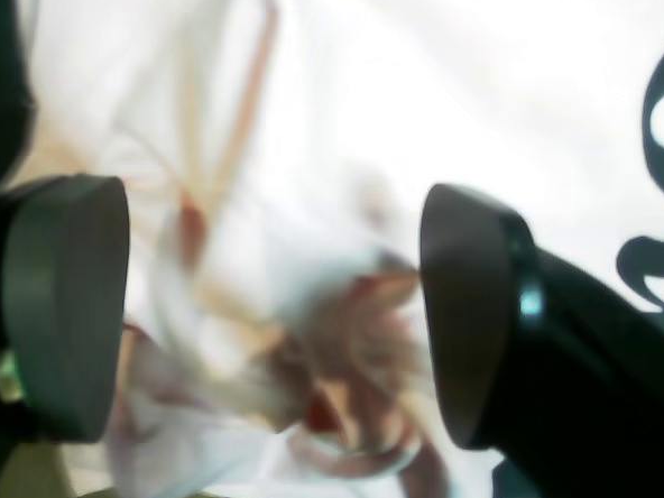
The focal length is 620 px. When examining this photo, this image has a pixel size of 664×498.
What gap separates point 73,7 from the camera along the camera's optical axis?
0.639 ft

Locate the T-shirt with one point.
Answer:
(444, 36)

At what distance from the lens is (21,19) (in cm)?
21.1

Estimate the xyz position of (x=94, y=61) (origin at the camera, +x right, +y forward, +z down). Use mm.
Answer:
(-77, 194, -61)

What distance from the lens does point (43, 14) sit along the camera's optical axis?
0.644 ft

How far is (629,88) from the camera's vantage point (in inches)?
7.20

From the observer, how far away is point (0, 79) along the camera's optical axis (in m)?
0.224

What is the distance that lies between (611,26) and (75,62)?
0.161 metres

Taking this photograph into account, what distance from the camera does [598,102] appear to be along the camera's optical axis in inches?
7.22

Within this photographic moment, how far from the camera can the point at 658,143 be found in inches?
7.31

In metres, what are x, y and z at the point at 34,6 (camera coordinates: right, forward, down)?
(-0.100, 0.200, -0.081)

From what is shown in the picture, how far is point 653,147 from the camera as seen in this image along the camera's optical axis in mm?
186
